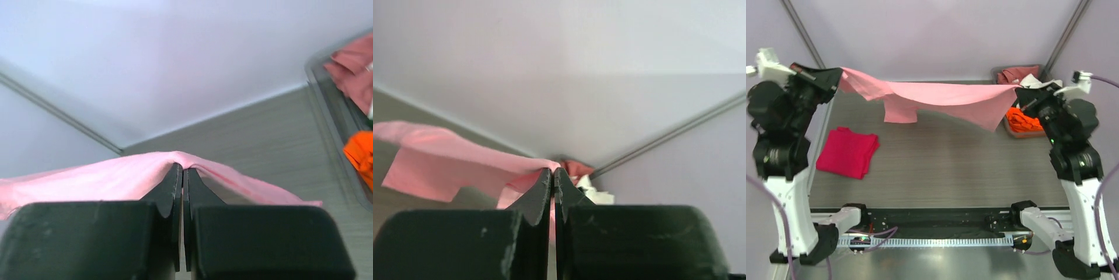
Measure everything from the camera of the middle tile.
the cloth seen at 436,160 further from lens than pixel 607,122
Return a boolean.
False
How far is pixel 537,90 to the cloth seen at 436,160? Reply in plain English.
In the real scene, pixel 537,90 and the cloth seen at 436,160 are separated by 55.0 cm, point to point.
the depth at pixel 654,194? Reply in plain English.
From where the picture was taken, pixel 654,194 is about 96.2 cm away.
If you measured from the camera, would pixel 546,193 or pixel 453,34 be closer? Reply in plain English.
Comparing how far pixel 546,193 and pixel 453,34 are from the camera, the nearer is pixel 546,193.
